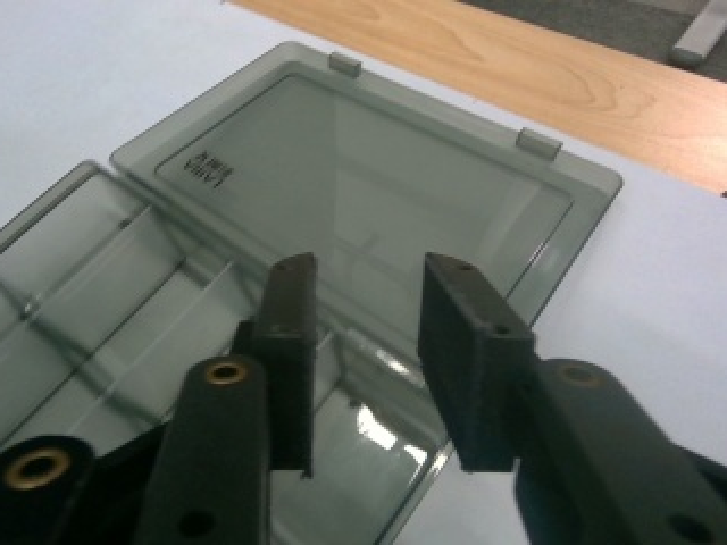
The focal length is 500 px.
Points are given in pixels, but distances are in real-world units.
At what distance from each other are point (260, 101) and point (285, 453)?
0.25m

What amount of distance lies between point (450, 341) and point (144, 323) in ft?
0.57

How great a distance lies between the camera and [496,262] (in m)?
0.22

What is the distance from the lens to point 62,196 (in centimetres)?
21.0

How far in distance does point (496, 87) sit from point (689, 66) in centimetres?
112.0

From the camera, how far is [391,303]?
0.710 feet

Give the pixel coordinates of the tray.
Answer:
[14, 307]

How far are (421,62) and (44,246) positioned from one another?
0.25 m

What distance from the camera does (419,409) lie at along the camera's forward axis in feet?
0.62

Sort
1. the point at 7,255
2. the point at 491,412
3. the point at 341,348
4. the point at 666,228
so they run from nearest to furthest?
1. the point at 491,412
2. the point at 341,348
3. the point at 7,255
4. the point at 666,228

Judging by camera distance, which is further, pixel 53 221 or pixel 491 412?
pixel 53 221

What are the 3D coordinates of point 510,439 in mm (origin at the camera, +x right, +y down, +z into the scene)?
(23, 26, 79)

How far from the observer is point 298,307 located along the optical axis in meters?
0.08

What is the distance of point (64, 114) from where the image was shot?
0.29m

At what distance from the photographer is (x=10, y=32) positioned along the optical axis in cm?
34.2

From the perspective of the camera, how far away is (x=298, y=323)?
0.08m

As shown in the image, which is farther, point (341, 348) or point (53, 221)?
point (53, 221)

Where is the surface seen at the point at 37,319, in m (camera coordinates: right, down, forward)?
(-0.123, 0.018, 0.177)
